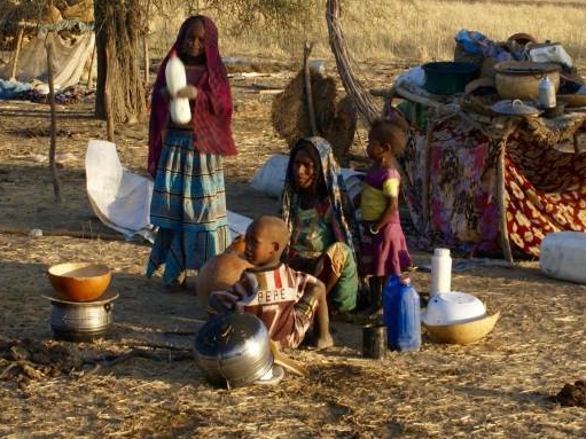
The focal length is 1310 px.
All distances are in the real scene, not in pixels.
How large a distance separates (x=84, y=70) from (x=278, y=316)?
519 inches

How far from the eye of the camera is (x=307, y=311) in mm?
6301

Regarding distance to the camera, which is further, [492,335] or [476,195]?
[476,195]

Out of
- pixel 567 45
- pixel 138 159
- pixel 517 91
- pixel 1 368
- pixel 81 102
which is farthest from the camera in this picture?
pixel 567 45

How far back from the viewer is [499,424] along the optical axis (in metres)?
5.36

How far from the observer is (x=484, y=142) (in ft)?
28.1

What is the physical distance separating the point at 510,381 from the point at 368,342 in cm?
71

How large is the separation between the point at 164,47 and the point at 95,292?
19.3 m

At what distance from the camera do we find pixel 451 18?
33972mm

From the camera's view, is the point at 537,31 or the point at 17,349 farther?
the point at 537,31

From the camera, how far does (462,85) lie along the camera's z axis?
9509 mm

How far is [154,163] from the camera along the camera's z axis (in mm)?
7601

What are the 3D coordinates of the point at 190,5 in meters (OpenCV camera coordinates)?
(-1.05, -2.20, 13.43)

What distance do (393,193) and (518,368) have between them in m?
1.17

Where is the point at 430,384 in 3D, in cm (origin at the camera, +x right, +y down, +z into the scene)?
(62, 74, 590)

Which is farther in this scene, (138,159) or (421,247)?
(138,159)

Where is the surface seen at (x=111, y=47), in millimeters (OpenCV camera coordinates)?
(-2014, -1913, 14558)

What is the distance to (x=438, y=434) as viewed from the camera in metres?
5.23

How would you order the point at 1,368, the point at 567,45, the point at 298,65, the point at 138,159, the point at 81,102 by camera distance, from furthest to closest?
the point at 567,45 → the point at 298,65 → the point at 81,102 → the point at 138,159 → the point at 1,368

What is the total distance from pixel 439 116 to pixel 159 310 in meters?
2.78

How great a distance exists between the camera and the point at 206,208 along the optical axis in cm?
746

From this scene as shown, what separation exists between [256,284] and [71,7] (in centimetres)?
1347

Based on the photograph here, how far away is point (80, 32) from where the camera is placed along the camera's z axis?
18.8m
